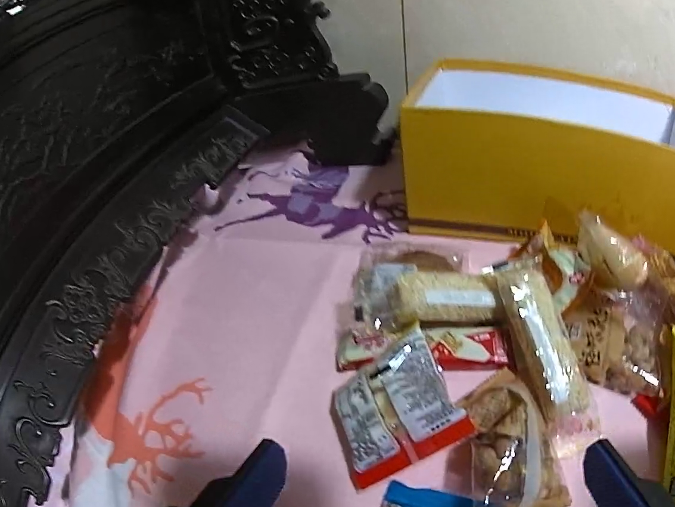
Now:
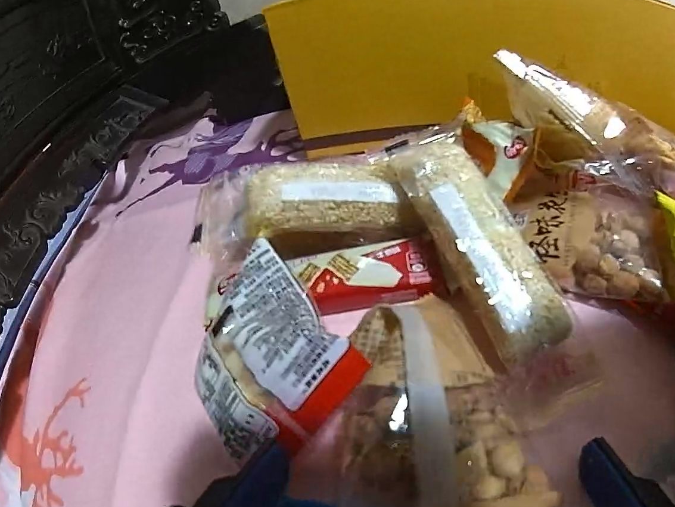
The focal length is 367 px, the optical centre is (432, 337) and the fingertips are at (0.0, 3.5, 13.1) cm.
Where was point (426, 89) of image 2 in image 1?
[514, 201]
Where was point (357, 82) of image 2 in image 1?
[464, 186]
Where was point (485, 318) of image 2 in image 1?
[540, 391]
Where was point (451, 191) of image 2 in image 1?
[534, 310]
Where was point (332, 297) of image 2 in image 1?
[443, 362]
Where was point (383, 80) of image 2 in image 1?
[485, 189]
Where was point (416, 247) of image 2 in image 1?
[499, 336]
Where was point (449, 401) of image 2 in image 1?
[539, 448]
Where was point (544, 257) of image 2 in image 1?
[589, 364]
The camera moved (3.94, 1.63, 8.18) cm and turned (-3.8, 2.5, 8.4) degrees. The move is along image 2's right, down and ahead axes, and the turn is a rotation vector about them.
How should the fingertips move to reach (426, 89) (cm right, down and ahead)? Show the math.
Match in image 1: (514, 201)
Lens distortion: too large to triangulate
Estimated depth ≈ 18.6 cm
Right of the camera ≈ -0.4 cm
Down from the camera ≈ -15.0 cm
Offset = (right, down, depth) - fingertips = (-0.4, -15.0, 18.6) - (0.0, 3.5, 13.1) = (-0.4, -18.5, 5.5) cm
Between the fingers? no
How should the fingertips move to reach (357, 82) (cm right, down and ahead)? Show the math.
Match in image 1: (464, 186)
Lens distortion: too large to triangulate
Estimated depth ≈ 18.0 cm
Right of the camera ≈ -4.6 cm
Down from the camera ≈ -15.5 cm
Offset = (right, down, depth) - fingertips = (-4.6, -15.5, 18.0) - (0.0, 3.5, 13.1) = (-4.6, -19.0, 4.9) cm
Between the fingers? no
